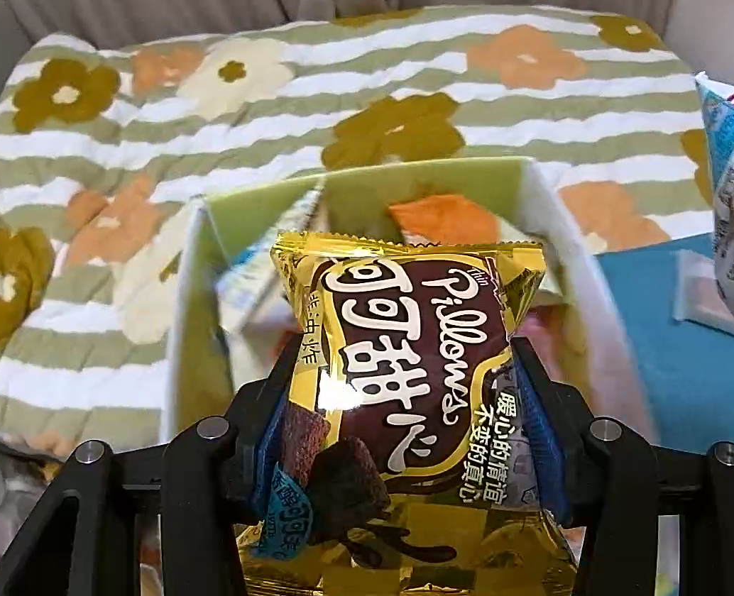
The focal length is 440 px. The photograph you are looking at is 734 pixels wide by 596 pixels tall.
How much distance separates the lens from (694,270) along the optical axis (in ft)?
1.091

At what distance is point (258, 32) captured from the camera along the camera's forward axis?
3.042 feet

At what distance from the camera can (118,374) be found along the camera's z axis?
1.836 feet

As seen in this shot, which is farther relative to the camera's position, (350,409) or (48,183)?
(48,183)

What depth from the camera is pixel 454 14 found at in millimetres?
930

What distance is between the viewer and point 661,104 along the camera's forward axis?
2.412 ft

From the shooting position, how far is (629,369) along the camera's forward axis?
0.673 feet

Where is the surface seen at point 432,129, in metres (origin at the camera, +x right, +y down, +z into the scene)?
(0.116, -0.302, 0.741)

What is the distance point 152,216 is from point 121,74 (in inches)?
19.87

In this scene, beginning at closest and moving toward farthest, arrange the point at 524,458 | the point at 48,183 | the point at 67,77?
the point at 524,458
the point at 48,183
the point at 67,77

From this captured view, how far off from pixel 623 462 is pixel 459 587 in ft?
0.149

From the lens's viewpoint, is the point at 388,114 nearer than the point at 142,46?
Yes

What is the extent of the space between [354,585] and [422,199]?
0.266 m

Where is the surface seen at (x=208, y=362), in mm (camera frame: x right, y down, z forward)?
(-104, 45, 274)

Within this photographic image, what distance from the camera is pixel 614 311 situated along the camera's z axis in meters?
0.222

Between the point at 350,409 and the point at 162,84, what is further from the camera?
the point at 162,84

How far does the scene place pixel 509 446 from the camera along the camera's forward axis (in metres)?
0.091

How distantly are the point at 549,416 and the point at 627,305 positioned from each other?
33.7 cm

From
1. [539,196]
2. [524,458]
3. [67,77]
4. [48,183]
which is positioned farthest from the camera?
[67,77]

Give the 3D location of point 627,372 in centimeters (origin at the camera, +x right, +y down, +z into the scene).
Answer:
(13.9, 4.5, 20.6)

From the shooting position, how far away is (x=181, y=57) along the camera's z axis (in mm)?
955

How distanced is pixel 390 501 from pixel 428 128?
747 millimetres

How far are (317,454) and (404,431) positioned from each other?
2.0 cm
